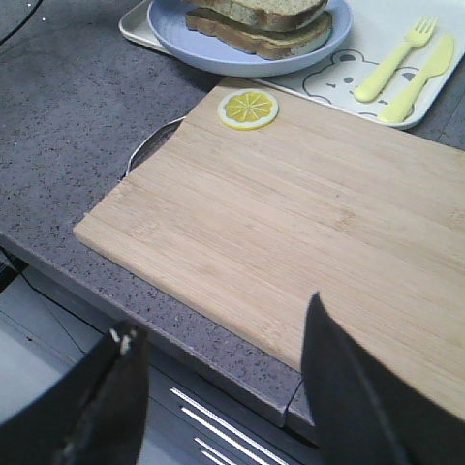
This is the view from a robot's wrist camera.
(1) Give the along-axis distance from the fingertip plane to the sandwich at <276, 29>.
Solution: Approximately 42.7 centimetres
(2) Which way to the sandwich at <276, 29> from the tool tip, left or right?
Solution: Right
